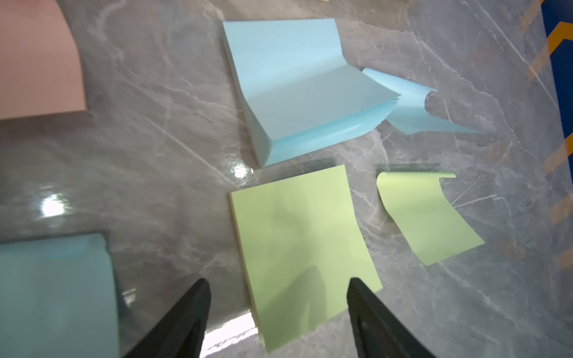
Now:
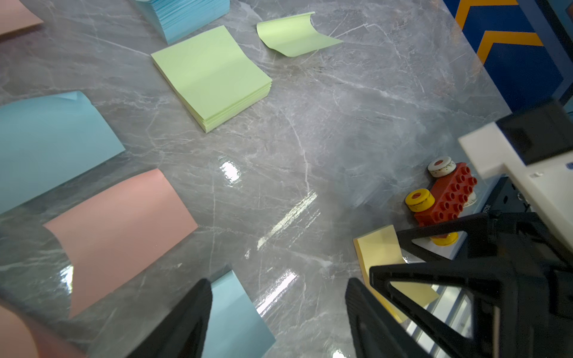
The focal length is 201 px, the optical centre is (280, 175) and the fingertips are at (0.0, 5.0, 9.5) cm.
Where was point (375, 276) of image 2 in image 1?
out of view
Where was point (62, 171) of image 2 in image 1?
out of view
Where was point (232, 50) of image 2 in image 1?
[341, 208]
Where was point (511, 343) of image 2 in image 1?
out of view
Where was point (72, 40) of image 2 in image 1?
[123, 124]
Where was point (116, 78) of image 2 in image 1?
[163, 206]
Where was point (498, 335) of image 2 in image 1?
out of view
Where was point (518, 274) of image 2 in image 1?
out of view
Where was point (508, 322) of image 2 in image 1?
out of view
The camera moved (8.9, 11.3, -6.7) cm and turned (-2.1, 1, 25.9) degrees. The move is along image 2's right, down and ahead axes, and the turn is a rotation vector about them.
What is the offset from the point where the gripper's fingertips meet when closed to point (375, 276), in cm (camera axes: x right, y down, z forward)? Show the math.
Match in image 1: out of view, so can't triangulate
Estimated depth ≈ 15.8 cm
Right of the camera ≈ 7.5 cm
Down from the camera ≈ 7.4 cm
From the fingertips = (right, down, depth) − fingertips = (7.5, 7.4, 15.8) − (0.0, 5.0, 9.5) = (7.5, 2.4, 6.3) cm
Between the fingers? no
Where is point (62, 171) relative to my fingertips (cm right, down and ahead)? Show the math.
Match in image 1: out of view, so can't triangulate
Estimated depth ≈ 13.5 cm
Right of the camera = (x − centre x) × depth ÷ focal length = (62 − 280) × 13.5 ÷ 201 = -14.6 cm
Down from the camera = (y − centre y) × depth ÷ focal length = (171 − 175) × 13.5 ÷ 201 = -0.3 cm
From the fingertips = (right, down, depth) − fingertips = (-14.6, -0.3, 13.5) − (0.0, 5.0, 9.5) = (-14.6, -5.3, 4.0) cm
Between the fingers? no
